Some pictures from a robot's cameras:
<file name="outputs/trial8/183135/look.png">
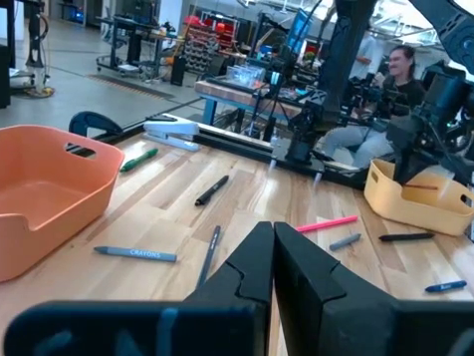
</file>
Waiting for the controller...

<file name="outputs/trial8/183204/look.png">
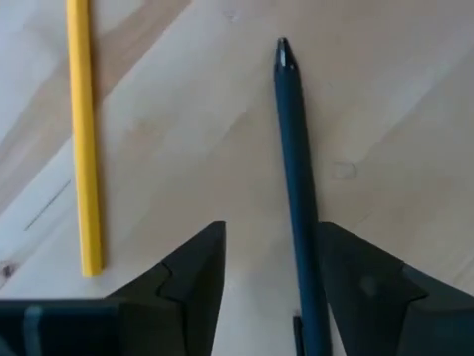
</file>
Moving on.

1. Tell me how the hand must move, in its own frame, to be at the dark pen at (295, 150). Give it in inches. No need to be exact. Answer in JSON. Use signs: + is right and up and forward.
{"right_in": 0, "up_in": 1, "forward_in": 1}
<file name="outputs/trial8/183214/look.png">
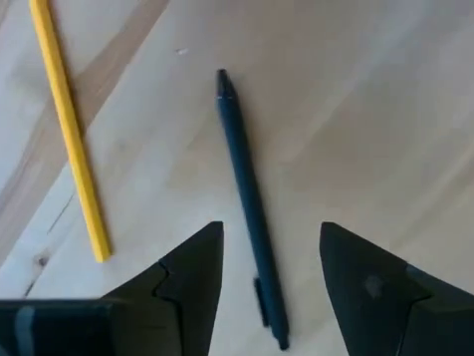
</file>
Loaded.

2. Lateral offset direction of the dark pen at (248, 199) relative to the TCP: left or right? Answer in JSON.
{"estimate": "left"}
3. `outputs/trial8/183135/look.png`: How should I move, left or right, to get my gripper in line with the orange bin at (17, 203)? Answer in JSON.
{"estimate": "left"}
